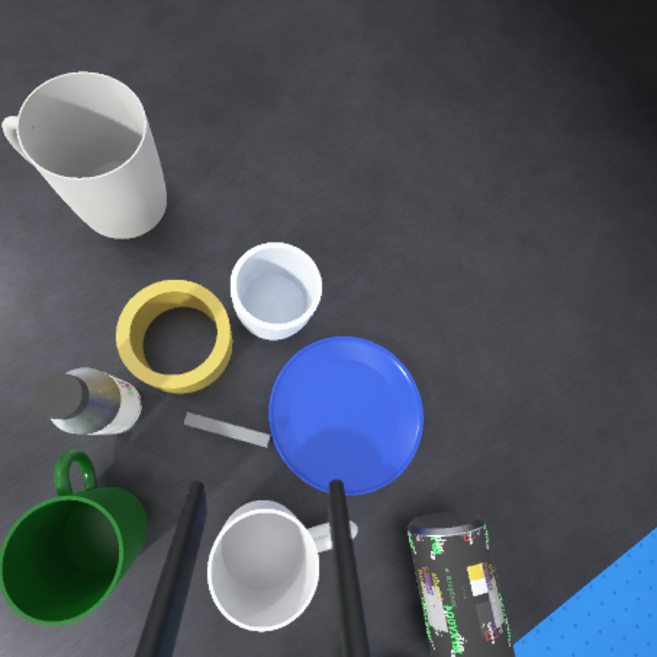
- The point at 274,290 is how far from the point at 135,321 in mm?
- Around 140 mm.
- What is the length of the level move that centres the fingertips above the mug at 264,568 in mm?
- Around 81 mm.
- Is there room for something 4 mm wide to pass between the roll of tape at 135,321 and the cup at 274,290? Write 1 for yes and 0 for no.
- 1
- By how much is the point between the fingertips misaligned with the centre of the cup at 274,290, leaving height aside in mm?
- Around 148 mm.
